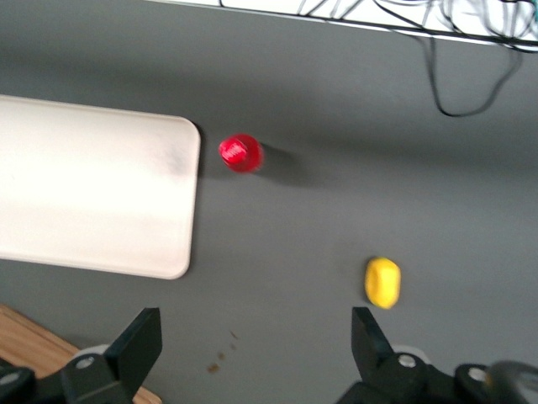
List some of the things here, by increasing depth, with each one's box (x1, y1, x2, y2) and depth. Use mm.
1. red cylinder: [219, 134, 264, 173]; 350 mm
2. yellow block: [365, 258, 401, 309]; 507 mm
3. brown wooden board: [0, 305, 161, 404]; 524 mm
4. white rectangular tray: [0, 96, 200, 279]; 537 mm

